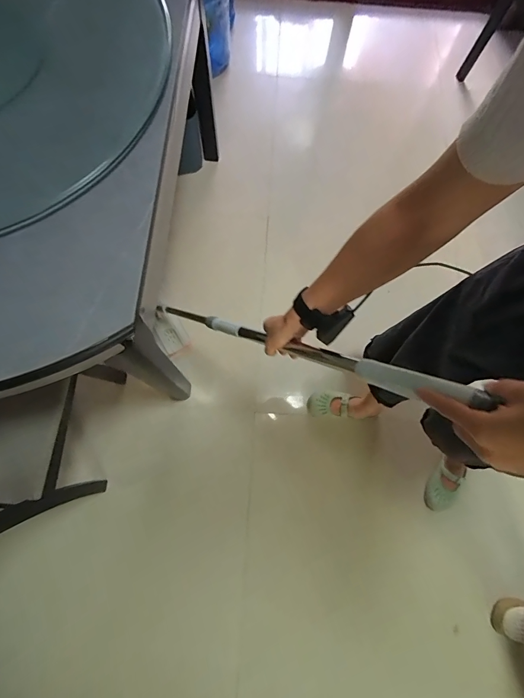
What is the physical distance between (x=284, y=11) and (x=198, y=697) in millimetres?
2948

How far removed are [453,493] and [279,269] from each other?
112.5cm

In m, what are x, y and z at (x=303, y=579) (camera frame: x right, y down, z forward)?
(0.143, 0.800, 1.188)

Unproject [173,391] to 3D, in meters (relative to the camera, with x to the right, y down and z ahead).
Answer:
(-0.299, 0.146, 1.163)

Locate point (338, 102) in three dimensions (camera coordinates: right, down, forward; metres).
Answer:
(0.387, -1.250, 1.741)

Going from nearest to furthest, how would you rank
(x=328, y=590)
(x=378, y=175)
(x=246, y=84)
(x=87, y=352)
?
1. (x=87, y=352)
2. (x=328, y=590)
3. (x=246, y=84)
4. (x=378, y=175)

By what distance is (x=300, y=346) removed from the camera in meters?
0.562

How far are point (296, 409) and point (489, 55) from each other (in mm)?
1810

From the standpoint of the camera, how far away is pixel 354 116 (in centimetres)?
174.8

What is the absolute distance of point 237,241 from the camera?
1552 mm

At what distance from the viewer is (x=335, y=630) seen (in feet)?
3.479

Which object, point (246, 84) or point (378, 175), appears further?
point (378, 175)

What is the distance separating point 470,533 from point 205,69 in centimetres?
182.3

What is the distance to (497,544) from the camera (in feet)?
3.754

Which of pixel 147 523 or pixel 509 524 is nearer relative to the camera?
pixel 509 524

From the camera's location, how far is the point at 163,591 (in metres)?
1.277

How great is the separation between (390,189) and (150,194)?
4.765 feet

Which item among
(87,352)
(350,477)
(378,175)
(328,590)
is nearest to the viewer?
(87,352)

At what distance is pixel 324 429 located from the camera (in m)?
1.506

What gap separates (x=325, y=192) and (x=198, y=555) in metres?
1.675

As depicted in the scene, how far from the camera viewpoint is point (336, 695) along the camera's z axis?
1042mm

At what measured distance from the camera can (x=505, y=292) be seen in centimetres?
45.4
